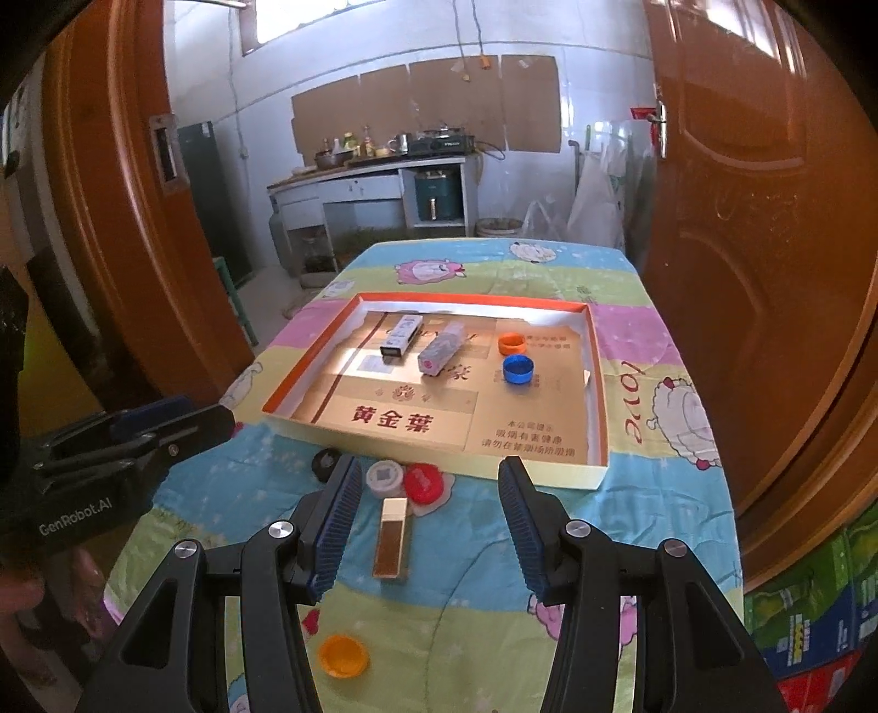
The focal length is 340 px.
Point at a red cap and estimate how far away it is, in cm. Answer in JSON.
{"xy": [422, 481], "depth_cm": 24.5}
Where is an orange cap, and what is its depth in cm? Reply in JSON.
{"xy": [343, 657], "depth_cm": 15.3}
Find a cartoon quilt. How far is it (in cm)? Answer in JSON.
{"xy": [459, 637], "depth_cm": 16.3}
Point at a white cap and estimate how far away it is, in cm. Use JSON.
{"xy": [385, 476], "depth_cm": 25.2}
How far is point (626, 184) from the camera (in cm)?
117.9
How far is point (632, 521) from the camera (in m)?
0.202
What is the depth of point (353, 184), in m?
1.583
